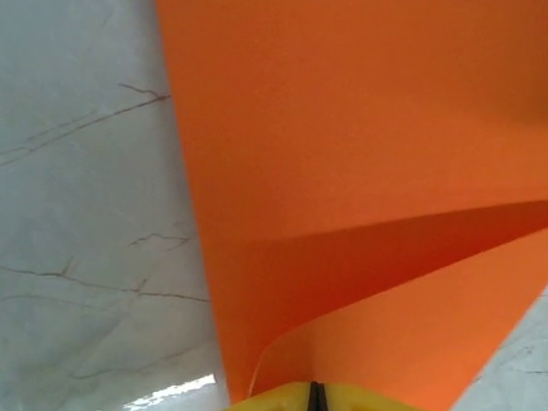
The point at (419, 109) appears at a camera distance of 112 mm.
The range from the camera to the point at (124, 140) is 100 mm.
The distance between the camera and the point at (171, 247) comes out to 106 mm.
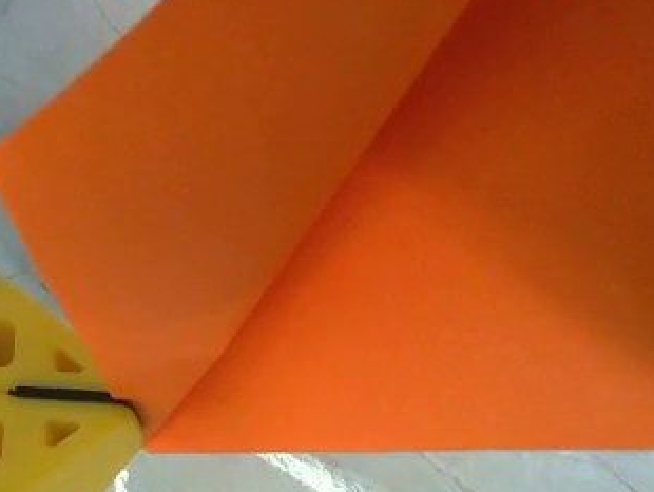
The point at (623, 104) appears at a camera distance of 106 mm.
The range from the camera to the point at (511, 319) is 121 mm.
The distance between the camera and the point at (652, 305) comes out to 110 mm.
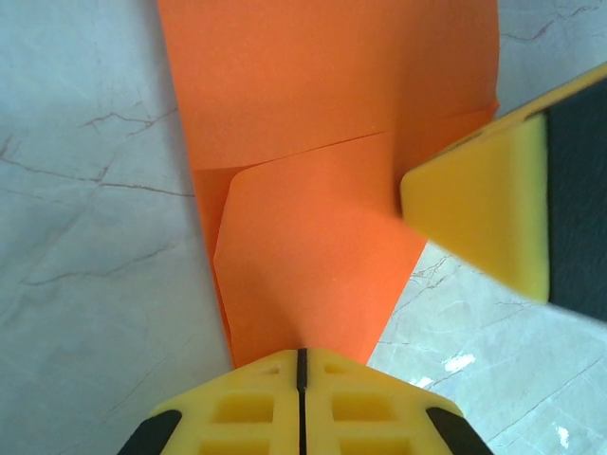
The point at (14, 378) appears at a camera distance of 66 mm.
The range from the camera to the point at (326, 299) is 94 mm.
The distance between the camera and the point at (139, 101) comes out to 69 mm.
